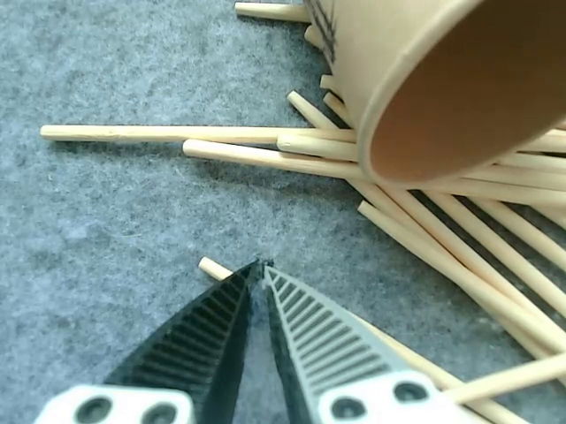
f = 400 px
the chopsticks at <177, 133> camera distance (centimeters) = 14
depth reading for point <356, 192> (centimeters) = 14
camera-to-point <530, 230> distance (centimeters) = 13
